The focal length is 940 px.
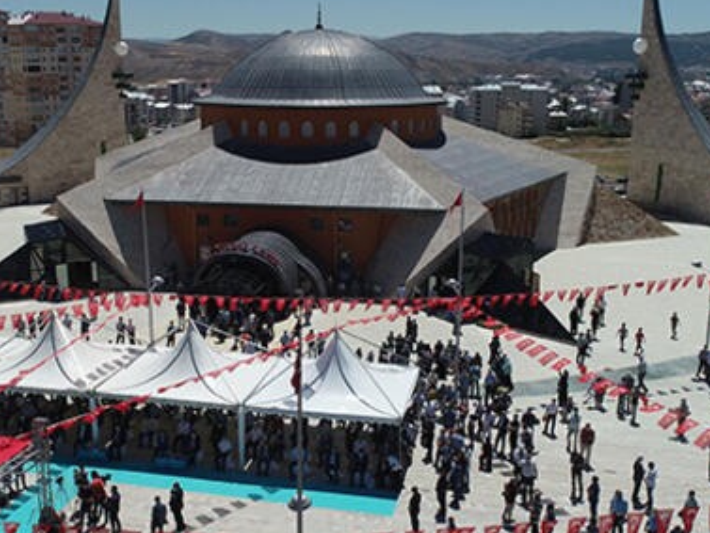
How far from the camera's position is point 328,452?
20680mm

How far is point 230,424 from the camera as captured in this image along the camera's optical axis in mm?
22020

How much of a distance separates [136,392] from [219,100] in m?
25.2

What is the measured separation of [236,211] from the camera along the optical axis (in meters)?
37.1

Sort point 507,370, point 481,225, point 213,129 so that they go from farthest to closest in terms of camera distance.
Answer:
point 213,129, point 481,225, point 507,370

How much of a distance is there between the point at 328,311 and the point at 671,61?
29818mm

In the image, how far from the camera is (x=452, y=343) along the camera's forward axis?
2751 cm

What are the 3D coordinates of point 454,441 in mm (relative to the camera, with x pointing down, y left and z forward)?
(3609, -2043, 19388)

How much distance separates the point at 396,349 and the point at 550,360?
469 cm

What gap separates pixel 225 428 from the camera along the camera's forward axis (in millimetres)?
21963

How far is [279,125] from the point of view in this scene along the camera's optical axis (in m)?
42.8

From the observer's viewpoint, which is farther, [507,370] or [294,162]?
[294,162]

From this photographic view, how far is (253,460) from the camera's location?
829 inches

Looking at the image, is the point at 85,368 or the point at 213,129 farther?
the point at 213,129

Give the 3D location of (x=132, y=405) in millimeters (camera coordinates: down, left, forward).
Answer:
(3256, 5197, 21602)

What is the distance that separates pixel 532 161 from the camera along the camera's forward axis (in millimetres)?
49317

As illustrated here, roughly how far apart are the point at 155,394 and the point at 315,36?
96.0 feet

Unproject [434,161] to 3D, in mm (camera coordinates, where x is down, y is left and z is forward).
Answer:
(-4638, -3455, 41956)

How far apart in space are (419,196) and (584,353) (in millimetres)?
10544

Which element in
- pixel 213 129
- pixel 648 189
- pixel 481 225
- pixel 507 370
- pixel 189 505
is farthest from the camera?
pixel 648 189

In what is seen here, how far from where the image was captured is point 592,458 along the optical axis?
21.5 meters

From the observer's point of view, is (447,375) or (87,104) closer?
(447,375)

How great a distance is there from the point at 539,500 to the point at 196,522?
6655 millimetres
